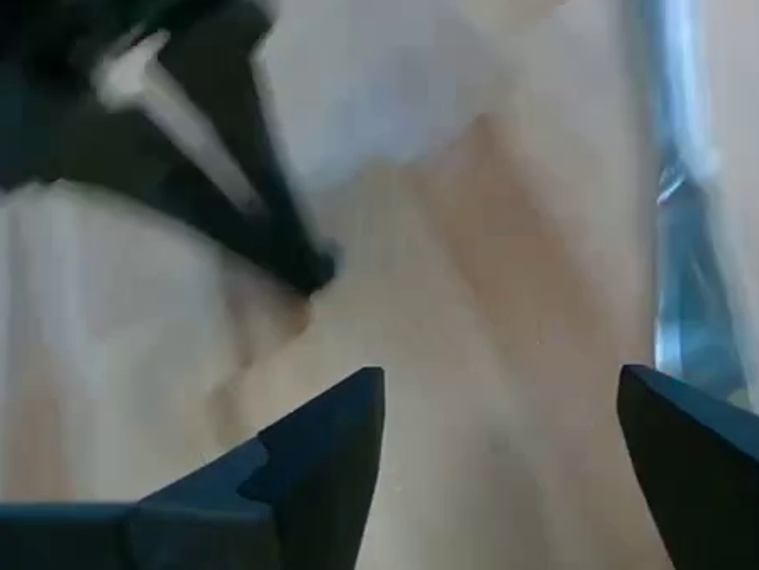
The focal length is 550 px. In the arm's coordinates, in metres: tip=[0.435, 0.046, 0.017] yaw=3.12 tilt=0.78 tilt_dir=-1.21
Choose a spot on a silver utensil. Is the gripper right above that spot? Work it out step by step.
Silver utensil: pixel (693, 246)
Going straight down, the gripper lands at: (541, 412)
Gap right in the image ≈ 0.040 m
Gap up in the image ≈ 0.039 m
Image right, in the arm's axes = (cos(yaw), sin(yaw)) = (cos(3.12), sin(3.12)) = (-1.000, 0.022)
Image up, in the arm's axes = (-sin(yaw), cos(yaw)) = (-0.022, -1.000)
Move = gap right × image right + gap up × image up = 0.040 × (-1.000, 0.022) + 0.039 × (-0.022, -1.000) = (-0.041, -0.038) m
Target = tip + move = (0.435, 0.046) + (-0.041, -0.038) = (0.394, 0.008) m
Length of the move = √((-0.041)² + (-0.038)²) = 0.056 m
Lined up (within 0.02 m)? 0.056 ≥ 0.02, so no
